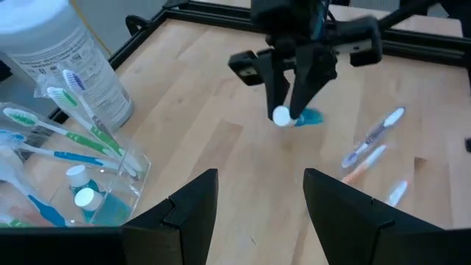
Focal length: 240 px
[request] What is the white cap @ (89, 199)'s position relative to the fingertips, in the tool frame in cm? Leave out the unit. Count right and up and forward as positive.
[reply] [-18.7, -11.3, 14.2]
[request] In this wrist-cam shot, is the pale toothbrush @ (12, 139) on the left or the right side of the fingers?
[reply] left
[request] What's the forward offset of the pale toothbrush @ (12, 139) from the fingertips along the tool axis in cm? Leave out the unit.
[reply] 13.2
